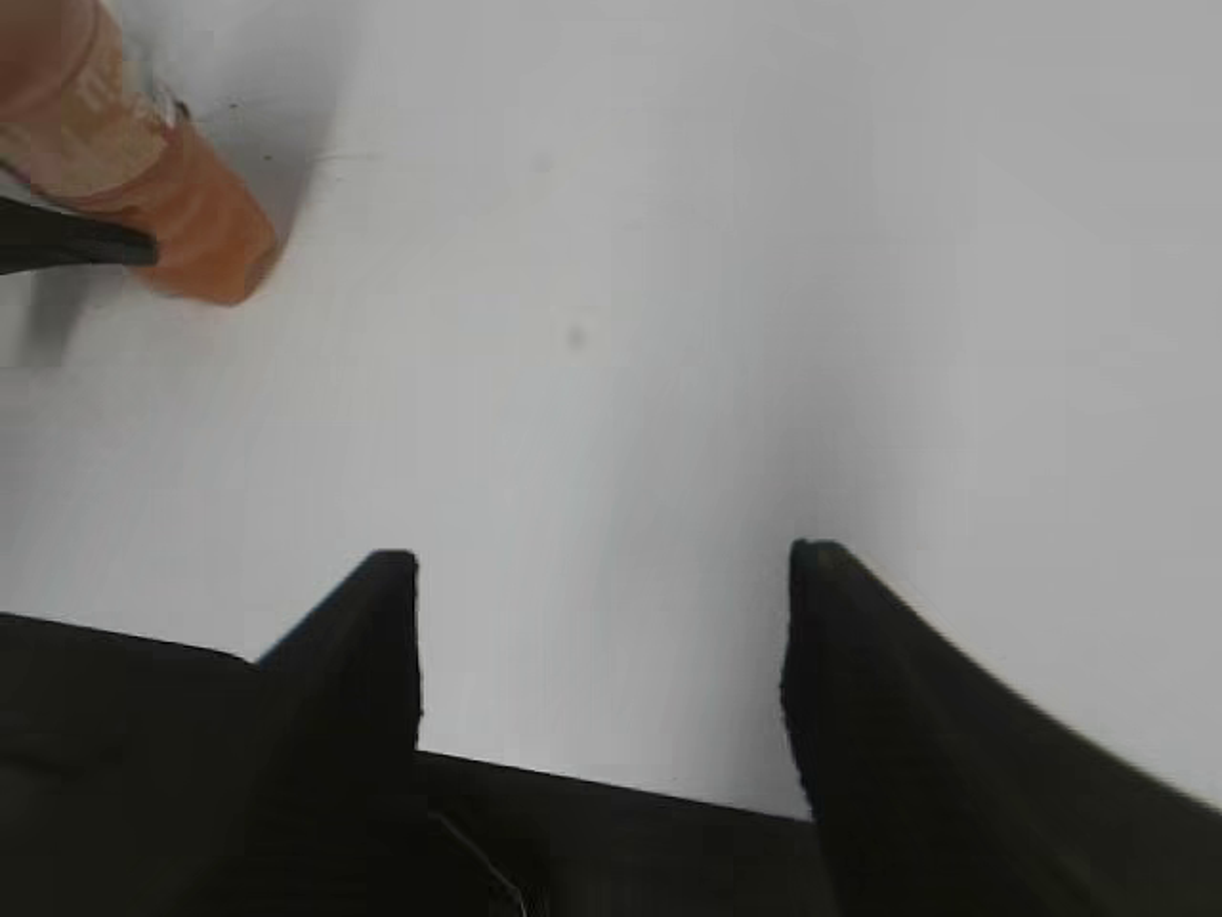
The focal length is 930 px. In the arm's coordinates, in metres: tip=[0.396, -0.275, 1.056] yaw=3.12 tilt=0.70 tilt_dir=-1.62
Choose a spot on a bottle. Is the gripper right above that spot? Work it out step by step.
Bottle: pixel (96, 134)
Going straight down, the gripper lands at: (580, 667)
Offset right in the image ~ -0.155 m
Offset up in the image ~ 0.164 m
Image right, in the arm's axes = (cos(yaw), sin(yaw)) = (cos(3.12), sin(3.12)) = (-1.000, 0.022)
Image up, in the arm's axes = (-sin(yaw), cos(yaw)) = (-0.022, -1.000)
Move = offset right * image right + offset up * image up = -0.155 * (-1.000, 0.022) + 0.164 * (-0.022, -1.000) = (0.151, -0.167) m
Target = tip + move = (0.396, -0.275) + (0.151, -0.167) = (0.547, -0.442) m
Distance to move = sqrt(0.151**2 + (-0.167)**2) = 0.225 m
Lined up (within 0.02 m)? 0.225 >= 0.02, so no
